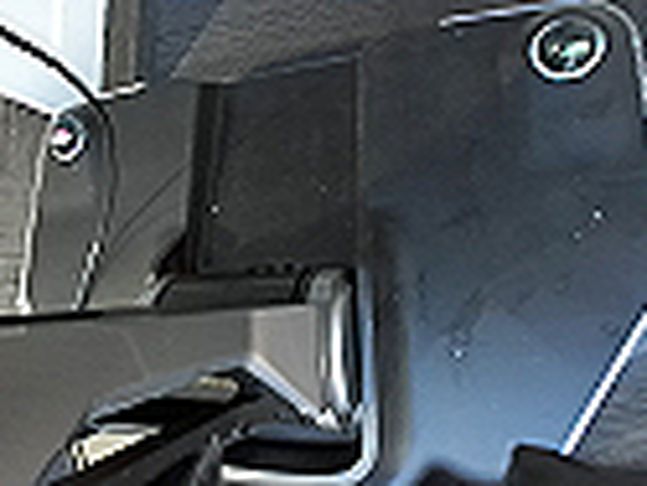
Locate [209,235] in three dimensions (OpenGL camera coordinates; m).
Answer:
(-0.128, 0.009, -0.499)

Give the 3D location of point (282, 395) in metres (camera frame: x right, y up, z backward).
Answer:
(-0.026, -0.096, -0.282)

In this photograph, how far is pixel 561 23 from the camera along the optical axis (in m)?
0.404

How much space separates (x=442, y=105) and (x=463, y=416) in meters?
0.276

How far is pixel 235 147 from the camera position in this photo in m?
0.529

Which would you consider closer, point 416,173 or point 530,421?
point 530,421

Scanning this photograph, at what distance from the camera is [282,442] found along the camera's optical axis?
0.443 metres

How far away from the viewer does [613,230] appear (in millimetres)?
374

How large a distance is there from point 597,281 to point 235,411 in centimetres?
29.7

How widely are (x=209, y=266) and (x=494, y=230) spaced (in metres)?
0.287

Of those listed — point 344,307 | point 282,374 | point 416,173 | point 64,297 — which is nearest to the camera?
point 282,374

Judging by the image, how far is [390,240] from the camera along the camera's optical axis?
16.49 inches

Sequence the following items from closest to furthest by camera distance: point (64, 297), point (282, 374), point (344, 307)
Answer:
point (282, 374) → point (344, 307) → point (64, 297)

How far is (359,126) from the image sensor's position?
0.463 metres

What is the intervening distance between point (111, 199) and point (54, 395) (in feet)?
1.417

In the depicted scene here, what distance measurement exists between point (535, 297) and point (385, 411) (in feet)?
0.510

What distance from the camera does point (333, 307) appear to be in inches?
13.41

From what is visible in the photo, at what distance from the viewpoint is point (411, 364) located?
391mm

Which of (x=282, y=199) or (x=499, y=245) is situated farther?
(x=282, y=199)

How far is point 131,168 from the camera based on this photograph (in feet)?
1.704

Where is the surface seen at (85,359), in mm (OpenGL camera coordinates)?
(-78, -38, -142)

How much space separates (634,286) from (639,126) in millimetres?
131

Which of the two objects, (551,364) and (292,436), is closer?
(551,364)
